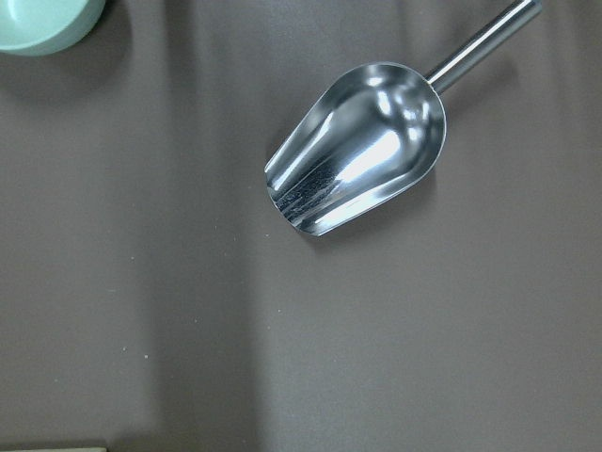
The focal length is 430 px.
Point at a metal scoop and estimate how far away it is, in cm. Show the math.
Location: (371, 137)
Endpoints: (366, 65), (444, 139)
Size in pixels = √((444 − 366)² + (139 − 65)²) = 108 px
Real size ≈ 8.0 cm
Depth = focal length × real size / size in pixels = 430 × 8.0 / 108 = 31.9 cm
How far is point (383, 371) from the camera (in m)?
0.36
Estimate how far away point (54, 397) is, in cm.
36.7
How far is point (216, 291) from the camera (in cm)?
36.5
